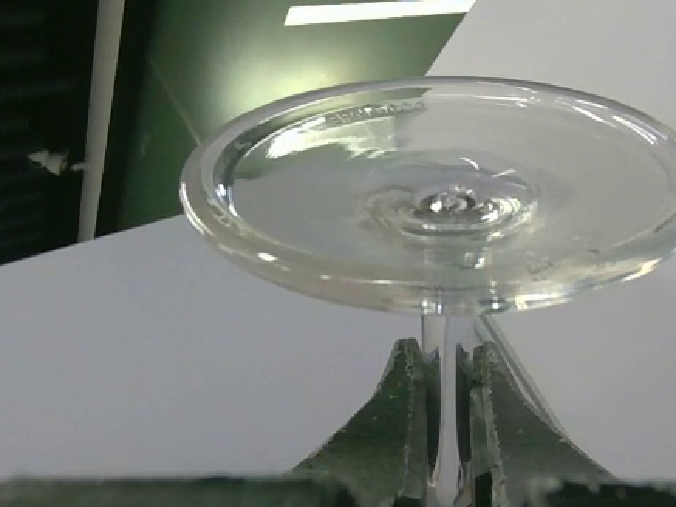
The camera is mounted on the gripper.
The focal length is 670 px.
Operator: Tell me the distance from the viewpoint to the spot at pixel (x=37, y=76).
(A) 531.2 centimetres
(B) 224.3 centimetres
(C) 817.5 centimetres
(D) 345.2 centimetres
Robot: B
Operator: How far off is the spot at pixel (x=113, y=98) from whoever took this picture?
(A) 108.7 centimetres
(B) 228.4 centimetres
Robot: B
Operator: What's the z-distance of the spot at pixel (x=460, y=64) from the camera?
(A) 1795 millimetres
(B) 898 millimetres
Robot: B
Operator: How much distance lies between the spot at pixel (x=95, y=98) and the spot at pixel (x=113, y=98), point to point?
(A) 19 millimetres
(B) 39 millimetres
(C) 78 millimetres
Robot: C
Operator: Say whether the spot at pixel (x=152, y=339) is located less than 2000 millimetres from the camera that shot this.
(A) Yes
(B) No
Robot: A
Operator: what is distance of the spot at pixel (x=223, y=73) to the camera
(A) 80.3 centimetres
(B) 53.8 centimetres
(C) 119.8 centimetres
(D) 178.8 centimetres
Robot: D
